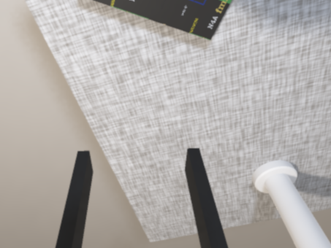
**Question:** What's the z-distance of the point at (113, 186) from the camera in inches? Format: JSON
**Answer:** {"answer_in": 63.3}

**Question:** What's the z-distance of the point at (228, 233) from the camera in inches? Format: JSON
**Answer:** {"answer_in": 83.2}

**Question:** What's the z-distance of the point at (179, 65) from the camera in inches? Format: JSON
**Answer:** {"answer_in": 16.6}

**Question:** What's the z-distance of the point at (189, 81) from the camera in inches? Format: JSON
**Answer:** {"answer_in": 17.5}

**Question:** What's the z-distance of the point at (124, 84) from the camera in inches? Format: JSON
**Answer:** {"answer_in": 16.9}

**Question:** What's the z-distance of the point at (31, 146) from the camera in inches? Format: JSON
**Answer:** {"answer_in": 52.0}

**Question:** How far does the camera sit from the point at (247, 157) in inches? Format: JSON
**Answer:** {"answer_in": 22.9}

